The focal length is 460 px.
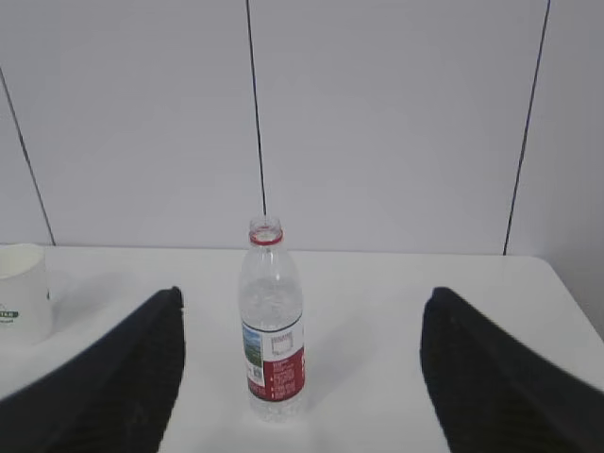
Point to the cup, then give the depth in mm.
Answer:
[22,292], 578 mm

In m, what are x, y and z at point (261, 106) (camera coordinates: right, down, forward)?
(-0.064, -0.156, 0.699)

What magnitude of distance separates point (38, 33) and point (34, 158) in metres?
0.204

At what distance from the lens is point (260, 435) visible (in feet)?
1.583

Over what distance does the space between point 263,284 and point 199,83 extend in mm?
382

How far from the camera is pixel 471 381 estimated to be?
8.9 centimetres

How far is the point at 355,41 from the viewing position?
0.648 m

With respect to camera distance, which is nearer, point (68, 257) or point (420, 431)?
point (420, 431)

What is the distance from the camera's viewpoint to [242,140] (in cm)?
72.4

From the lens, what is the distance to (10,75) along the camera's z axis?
71.4 cm

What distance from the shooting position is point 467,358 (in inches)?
3.61

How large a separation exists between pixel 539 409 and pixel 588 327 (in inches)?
25.76

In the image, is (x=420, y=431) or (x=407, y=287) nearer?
(x=420, y=431)

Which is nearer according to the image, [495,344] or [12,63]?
[495,344]

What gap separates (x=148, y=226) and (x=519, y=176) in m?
0.616

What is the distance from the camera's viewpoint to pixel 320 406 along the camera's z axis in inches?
20.18

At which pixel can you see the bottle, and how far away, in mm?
(272,321), 439 mm

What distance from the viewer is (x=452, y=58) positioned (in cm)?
64.7

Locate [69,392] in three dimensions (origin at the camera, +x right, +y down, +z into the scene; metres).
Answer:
(-0.036, 0.028, 0.072)
